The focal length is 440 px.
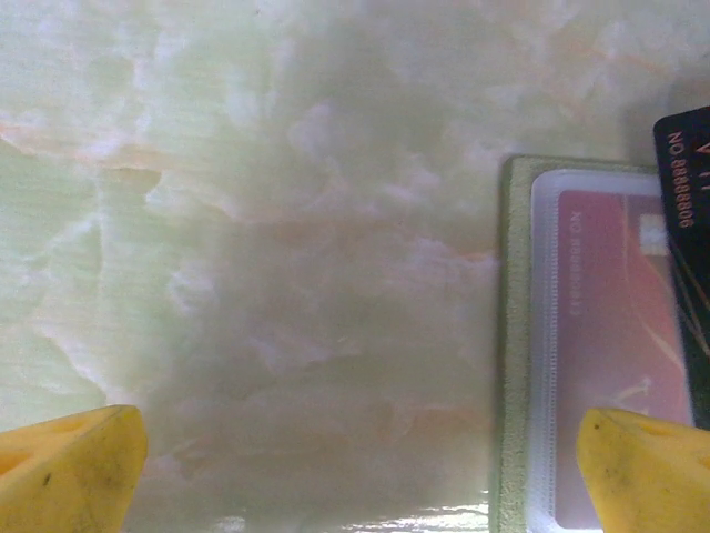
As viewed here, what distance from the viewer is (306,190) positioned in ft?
0.382

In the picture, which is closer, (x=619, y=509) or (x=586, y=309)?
(x=619, y=509)

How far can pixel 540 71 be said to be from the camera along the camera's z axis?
125mm

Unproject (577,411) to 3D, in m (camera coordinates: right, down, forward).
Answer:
(0.060, 0.039, 0.116)

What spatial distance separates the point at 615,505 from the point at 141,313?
0.370 ft

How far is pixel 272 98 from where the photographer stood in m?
0.117

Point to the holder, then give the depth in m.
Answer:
[514, 333], 0.119 m

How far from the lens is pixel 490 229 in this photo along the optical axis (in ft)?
0.396

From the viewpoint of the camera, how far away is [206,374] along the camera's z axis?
0.111m

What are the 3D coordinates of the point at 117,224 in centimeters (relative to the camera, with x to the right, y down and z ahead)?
(-6.1, -1.1, 11.1)

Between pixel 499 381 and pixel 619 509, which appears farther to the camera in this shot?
pixel 499 381

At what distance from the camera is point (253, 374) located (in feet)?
0.369

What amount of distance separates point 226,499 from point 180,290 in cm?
5.4

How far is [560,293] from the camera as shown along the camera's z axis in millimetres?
115

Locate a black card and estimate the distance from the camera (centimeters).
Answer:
(686, 221), 11.1 centimeters

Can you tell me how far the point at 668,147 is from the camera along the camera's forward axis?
4.48 inches

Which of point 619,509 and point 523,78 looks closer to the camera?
point 619,509

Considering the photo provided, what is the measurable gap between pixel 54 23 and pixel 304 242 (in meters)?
0.087

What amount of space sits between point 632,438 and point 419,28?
0.367 ft
